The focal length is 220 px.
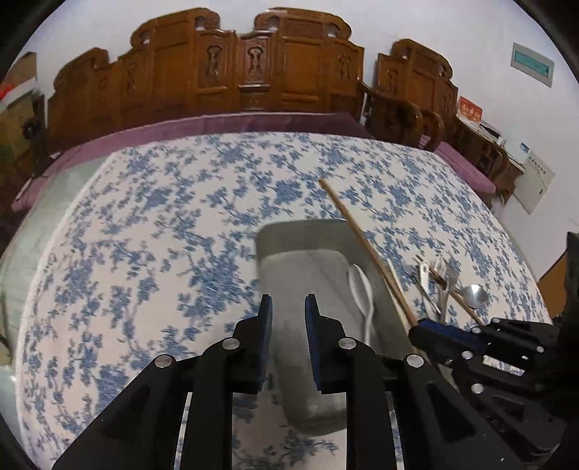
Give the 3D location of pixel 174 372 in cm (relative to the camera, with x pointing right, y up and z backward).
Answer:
(-4.1, -4.5, -6.3)

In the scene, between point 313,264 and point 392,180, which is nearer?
point 313,264

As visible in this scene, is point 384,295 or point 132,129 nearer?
point 384,295

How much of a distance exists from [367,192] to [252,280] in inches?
10.88

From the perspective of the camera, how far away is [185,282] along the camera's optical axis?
9.54 inches

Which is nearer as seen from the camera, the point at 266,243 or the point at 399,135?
the point at 266,243

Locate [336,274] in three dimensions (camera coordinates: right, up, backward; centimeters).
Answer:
(5.8, -3.5, -26.9)

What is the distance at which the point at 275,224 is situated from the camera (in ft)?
0.798

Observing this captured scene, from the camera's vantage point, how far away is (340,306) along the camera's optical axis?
0.241m

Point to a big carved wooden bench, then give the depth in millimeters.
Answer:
[231,72], 861 millimeters

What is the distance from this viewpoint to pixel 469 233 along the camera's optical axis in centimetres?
36.2

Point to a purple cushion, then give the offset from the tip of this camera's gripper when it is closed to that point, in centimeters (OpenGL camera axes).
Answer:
[203,124], offset (-38.9, 58.5, -71.7)

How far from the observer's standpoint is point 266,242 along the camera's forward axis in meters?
0.253

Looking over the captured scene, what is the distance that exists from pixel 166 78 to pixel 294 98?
71.6 cm

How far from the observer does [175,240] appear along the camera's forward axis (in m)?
0.281

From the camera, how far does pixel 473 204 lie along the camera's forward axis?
45.0cm

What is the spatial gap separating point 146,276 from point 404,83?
5.122 feet

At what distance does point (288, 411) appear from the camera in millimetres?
165

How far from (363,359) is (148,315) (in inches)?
9.33
